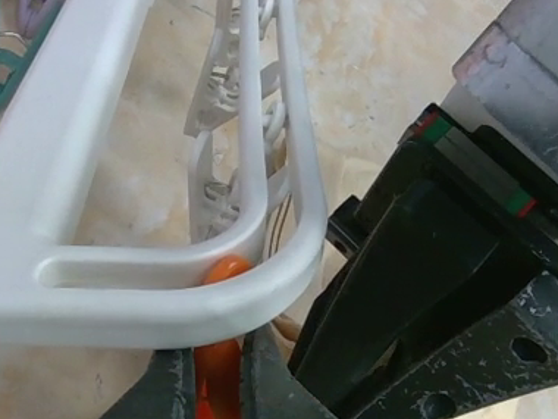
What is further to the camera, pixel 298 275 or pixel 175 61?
pixel 175 61

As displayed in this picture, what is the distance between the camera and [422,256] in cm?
14.2

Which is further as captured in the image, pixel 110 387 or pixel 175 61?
pixel 175 61

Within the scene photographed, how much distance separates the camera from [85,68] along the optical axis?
162mm

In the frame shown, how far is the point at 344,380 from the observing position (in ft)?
0.56

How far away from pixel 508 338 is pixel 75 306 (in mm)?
91

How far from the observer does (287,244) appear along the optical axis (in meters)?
0.13

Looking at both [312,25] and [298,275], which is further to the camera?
[312,25]

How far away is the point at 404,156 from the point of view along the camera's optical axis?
0.486ft

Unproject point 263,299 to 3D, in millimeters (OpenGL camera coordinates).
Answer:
(-3, -17, -118)

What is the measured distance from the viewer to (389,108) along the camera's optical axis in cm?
43.2

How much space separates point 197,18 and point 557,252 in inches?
11.75

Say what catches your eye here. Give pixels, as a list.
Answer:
- hanger (31, 271)

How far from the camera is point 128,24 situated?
0.19m

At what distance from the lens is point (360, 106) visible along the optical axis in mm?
419

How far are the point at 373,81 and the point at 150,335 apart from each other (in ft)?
1.16

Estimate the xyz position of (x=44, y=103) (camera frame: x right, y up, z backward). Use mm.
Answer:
(-56, 25, -149)

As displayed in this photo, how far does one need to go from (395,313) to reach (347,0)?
0.35 m
